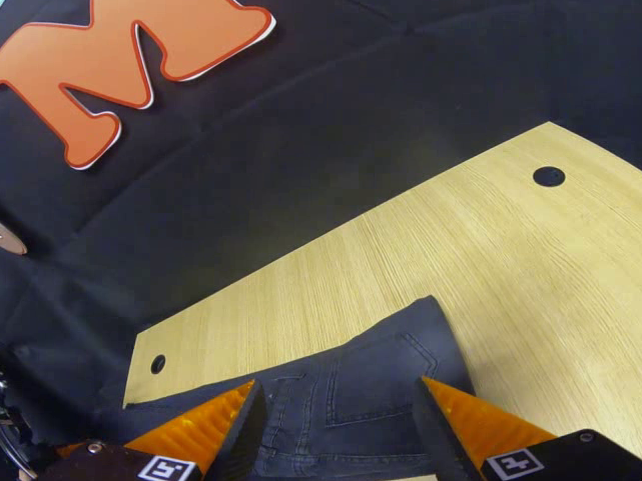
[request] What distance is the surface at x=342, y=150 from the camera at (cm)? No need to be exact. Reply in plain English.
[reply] It's about 45 cm away.
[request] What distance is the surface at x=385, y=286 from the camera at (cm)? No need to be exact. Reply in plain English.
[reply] It's about 43 cm away.
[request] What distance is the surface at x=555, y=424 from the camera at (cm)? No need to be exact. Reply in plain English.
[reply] It's about 19 cm away.
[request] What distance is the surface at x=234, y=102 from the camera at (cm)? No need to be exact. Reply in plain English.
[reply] It's about 37 cm away.
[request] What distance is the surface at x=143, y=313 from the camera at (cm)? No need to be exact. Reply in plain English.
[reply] It's about 66 cm away.
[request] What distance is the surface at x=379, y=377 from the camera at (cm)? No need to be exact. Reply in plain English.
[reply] It's about 30 cm away.
